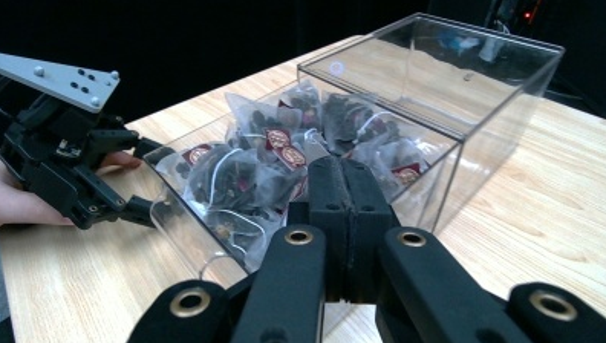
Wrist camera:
Input: Between the tea bags seen at (253,167) and the spot at pixel (531,26), which is nearer the lens?
Output: the tea bags seen at (253,167)
Input: Would you say the box seen at (444,89) sits under 1 m away from the camera?
Output: yes
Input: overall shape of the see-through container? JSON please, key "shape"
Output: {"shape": "rectangular"}
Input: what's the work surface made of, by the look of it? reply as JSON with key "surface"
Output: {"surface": "light wood"}
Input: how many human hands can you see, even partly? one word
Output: One
Input: in the picture how much farther away the spot at pixel (144,181) is than the spot at pixel (465,147)
Output: about 0.149 m
